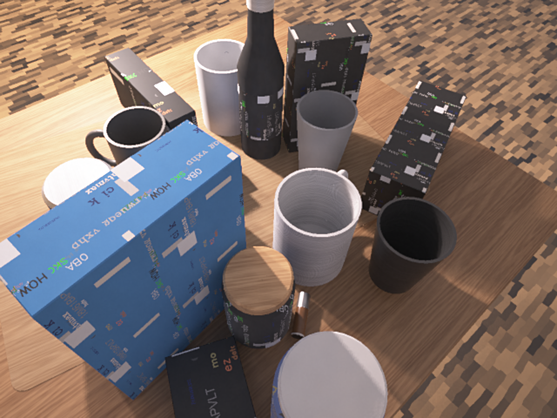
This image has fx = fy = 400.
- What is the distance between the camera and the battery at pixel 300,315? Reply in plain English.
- In camera coordinates, the battery at pixel 300,315 has a depth of 44.4 cm.
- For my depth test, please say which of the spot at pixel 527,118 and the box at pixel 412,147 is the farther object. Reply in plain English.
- Of the pair the spot at pixel 527,118 and the box at pixel 412,147, the one farther out is the spot at pixel 527,118.
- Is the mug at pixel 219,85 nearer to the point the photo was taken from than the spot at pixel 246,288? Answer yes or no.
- no
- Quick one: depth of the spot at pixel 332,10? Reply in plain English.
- From where the picture was taken, the spot at pixel 332,10 is about 211.4 cm away.
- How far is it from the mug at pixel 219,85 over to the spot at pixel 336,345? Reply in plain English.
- From the mug at pixel 219,85 to the spot at pixel 336,345 it is 38.4 cm.
